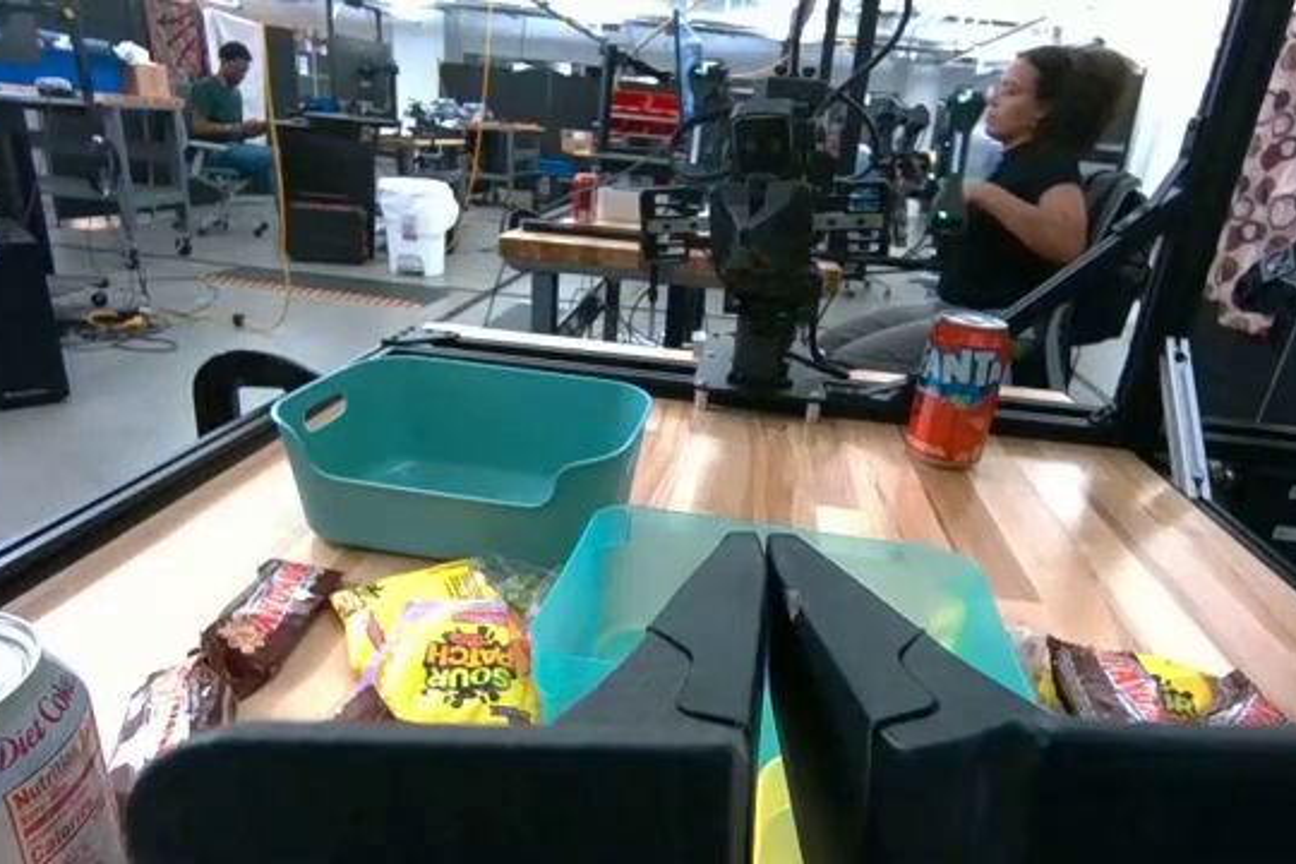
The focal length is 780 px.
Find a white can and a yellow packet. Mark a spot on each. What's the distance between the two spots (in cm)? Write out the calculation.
White can: pixel (25, 807), depth ≈ 17.3 cm
Yellow packet: pixel (370, 603), depth ≈ 37.4 cm
Offset in the image plane ≈ 0.7 cm
Depth offset = 37.4 − 17.3 = 20.1 cm
Straight-line distance = √(offset in the image plane² + depth offset²) = √(0.7² + 20.1²) = 20.1 cm
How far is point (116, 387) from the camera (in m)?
3.05
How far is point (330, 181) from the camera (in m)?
5.16
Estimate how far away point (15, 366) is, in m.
2.75
